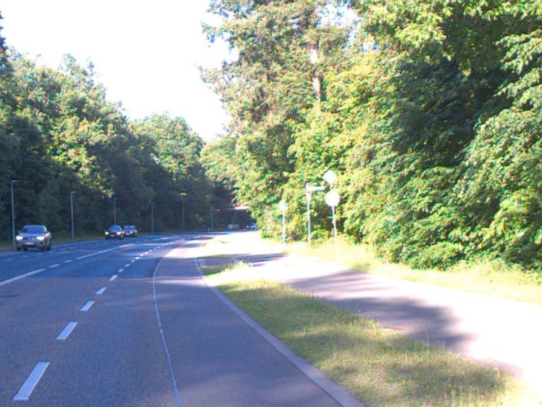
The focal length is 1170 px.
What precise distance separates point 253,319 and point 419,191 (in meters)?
16.4

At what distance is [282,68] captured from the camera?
247 ft

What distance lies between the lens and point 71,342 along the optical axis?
16257mm

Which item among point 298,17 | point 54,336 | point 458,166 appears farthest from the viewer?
point 298,17

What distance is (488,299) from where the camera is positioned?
24.4 m

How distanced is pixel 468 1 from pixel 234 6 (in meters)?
45.4

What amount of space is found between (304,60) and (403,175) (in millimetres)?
37575

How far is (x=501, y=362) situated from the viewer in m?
13.8

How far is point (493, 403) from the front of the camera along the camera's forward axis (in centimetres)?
1060

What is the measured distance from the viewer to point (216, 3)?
72201 mm

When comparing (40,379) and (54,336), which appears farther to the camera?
(54,336)

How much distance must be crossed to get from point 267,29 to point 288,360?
60.3 metres

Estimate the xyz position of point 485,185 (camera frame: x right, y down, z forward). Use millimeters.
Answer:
(5567, -441, 31493)

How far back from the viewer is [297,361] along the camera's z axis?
14.6 m

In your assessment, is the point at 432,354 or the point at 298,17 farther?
the point at 298,17

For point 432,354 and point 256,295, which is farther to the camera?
point 256,295

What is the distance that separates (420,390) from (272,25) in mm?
60654

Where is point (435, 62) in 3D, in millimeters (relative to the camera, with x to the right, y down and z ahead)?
(4128, -3401, 30406)

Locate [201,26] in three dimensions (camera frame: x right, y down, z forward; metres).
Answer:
(-4.16, -10.04, 69.73)

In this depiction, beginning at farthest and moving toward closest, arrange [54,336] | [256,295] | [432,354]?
[256,295] → [54,336] → [432,354]

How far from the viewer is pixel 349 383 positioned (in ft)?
40.3

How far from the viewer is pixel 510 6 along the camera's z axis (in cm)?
2865

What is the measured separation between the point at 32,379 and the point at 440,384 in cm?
413
